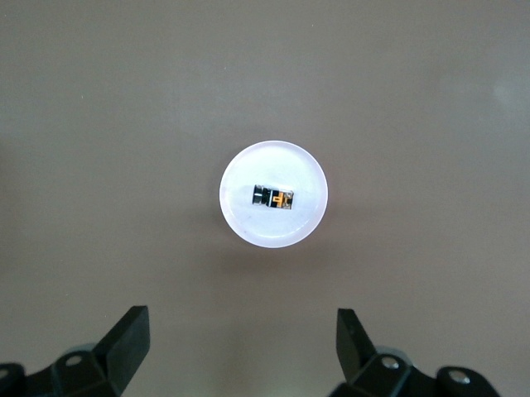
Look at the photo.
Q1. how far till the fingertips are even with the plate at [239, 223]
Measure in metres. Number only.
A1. 0.404

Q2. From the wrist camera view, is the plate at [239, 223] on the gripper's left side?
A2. yes

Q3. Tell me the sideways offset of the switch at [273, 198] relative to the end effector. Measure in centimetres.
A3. 2.5 to the right

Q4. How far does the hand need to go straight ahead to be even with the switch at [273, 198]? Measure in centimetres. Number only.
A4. 37.2

